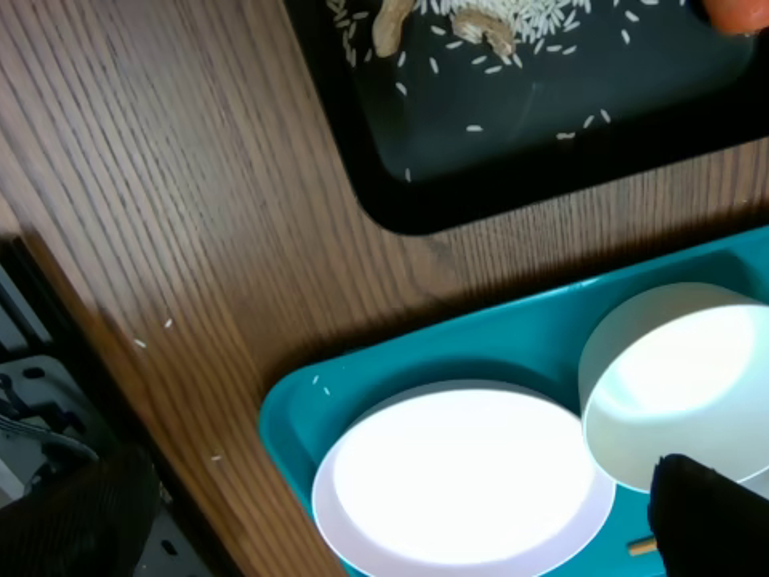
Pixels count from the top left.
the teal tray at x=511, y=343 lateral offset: 2 in to the right
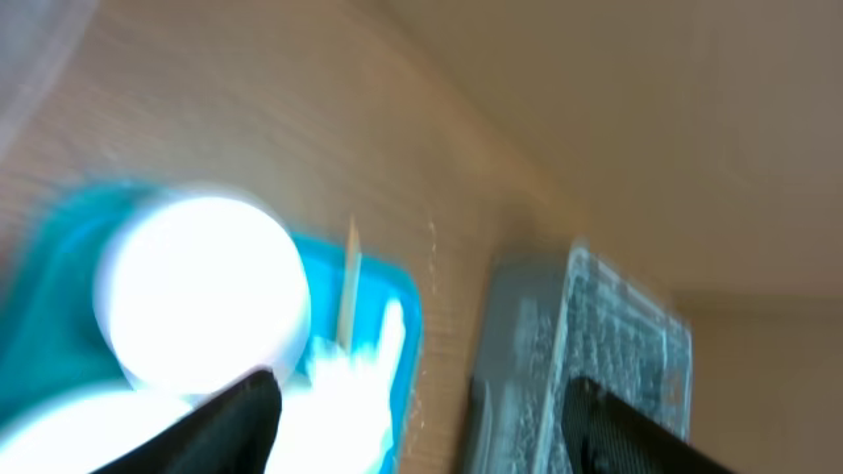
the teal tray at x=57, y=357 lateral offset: 8 in to the left
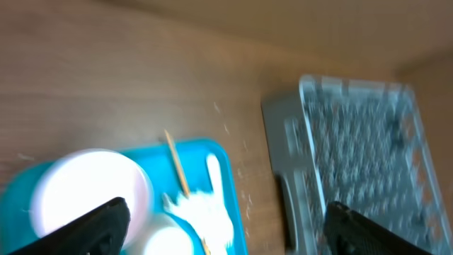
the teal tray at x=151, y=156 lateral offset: 5 in to the left
